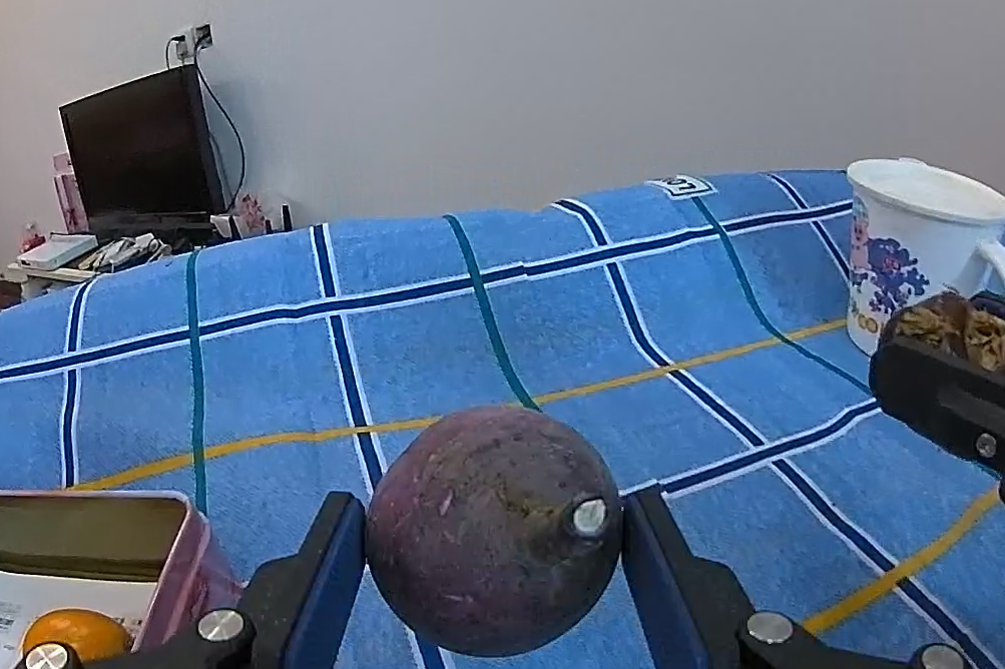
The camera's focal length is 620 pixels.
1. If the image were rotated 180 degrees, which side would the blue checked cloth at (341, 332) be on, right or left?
Right
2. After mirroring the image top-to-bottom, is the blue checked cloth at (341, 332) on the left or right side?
Left
